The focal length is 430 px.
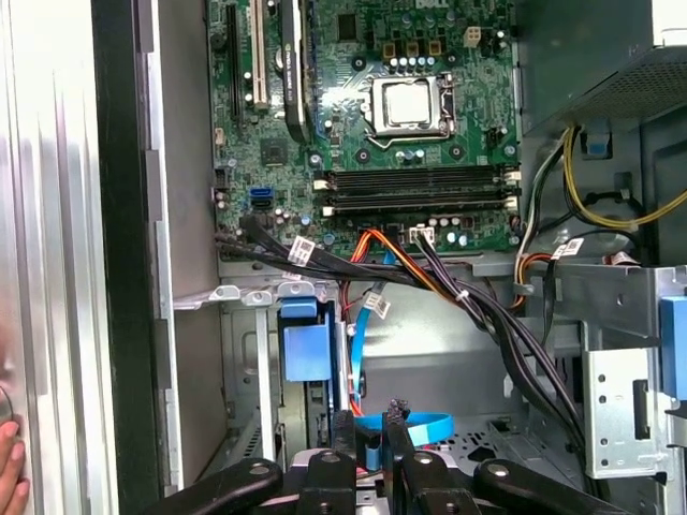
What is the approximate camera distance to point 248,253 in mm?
288

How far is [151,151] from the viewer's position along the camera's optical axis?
189mm

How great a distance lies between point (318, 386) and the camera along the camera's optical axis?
207mm

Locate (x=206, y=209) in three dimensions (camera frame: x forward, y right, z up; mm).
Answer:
(319, -103, 40)

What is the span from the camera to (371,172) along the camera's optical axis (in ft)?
1.093

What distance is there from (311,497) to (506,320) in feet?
0.705

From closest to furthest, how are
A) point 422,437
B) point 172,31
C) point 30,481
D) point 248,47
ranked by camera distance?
point 422,437 < point 172,31 < point 248,47 < point 30,481

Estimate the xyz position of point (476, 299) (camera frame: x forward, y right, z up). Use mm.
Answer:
(289, 90, -26)

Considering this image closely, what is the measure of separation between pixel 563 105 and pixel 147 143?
0.262 m

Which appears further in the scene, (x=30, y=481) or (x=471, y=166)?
(x=30, y=481)

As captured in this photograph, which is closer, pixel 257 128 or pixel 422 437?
pixel 422 437

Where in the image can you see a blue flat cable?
[413, 427]

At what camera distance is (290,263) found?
284mm

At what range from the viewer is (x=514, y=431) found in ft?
1.137

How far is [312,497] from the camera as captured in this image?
90 millimetres

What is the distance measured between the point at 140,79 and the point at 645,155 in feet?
1.239

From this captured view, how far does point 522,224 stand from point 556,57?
0.122m

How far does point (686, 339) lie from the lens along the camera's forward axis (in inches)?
7.41
